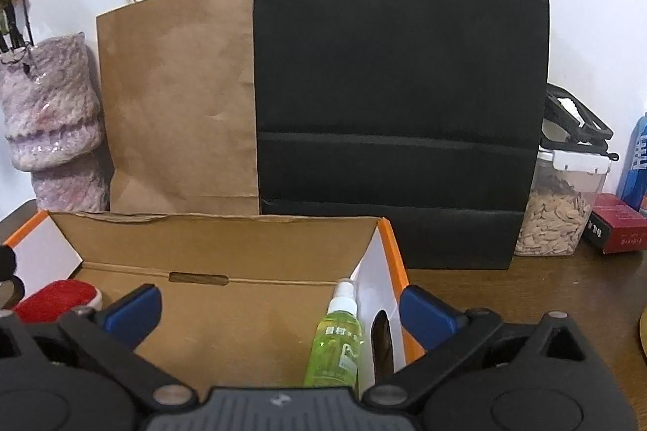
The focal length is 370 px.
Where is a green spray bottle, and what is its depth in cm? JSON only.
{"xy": [335, 343], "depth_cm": 23.1}
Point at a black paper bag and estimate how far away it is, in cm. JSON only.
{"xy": [399, 82], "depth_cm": 27.6}
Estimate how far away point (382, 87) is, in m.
0.281
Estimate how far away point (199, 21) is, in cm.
32.8
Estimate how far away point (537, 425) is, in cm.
4.0
